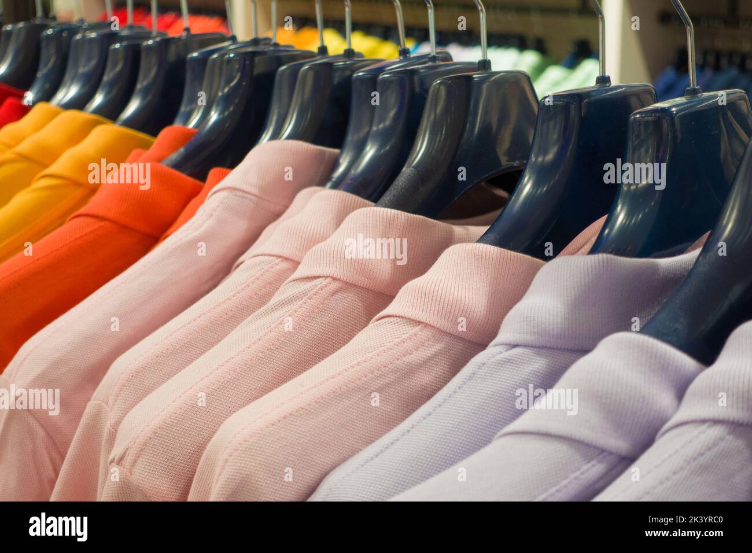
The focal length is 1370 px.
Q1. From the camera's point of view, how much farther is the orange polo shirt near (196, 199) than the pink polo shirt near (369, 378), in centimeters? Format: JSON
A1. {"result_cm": 23.7}

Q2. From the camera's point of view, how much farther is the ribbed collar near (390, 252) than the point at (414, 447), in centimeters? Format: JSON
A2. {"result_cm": 11.3}

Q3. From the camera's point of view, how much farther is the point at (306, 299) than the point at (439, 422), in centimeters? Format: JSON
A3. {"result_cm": 9.9}

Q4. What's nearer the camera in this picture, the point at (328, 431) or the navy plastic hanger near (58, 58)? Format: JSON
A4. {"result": "point at (328, 431)"}

